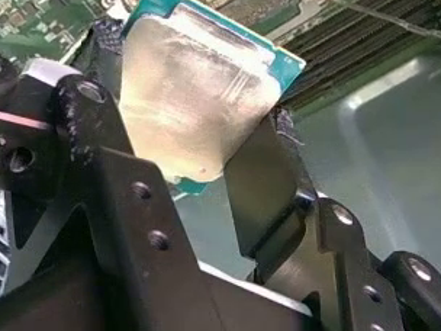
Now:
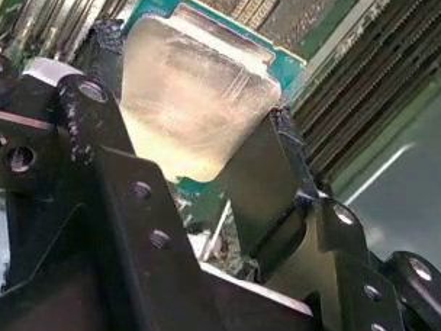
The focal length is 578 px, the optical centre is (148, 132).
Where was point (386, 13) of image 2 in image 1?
[313, 31]
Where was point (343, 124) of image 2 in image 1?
hidden
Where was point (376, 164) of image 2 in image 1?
hidden
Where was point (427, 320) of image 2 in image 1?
on the gripper
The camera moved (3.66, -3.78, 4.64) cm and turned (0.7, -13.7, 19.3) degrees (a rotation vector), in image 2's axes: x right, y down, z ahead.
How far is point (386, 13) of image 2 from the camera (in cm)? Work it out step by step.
Same point in image 1: (313, 31)
Lens distortion: small
Corrected for the turn = (313, 31) rotated by (-0.7, 13.7, -19.3) degrees = (425, -49)
Shift in y = -49 − 13 = -62 px
Pixels from centre = -49 − 132 = -181 px
Depth = (focal length × move down − pixels from centre × move ahead) ÷ shift = (578 × (-3.78) − (-181) × 4.64) ÷ (-62) = (-2184.84 − (-839.84)) ÷ (-62) = -1345 ÷ (-62) = 21.7 cm
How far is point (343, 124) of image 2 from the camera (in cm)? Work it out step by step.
Same point in image 1: hidden, so can't triangulate
Estimated depth ≈ 25.0 cm
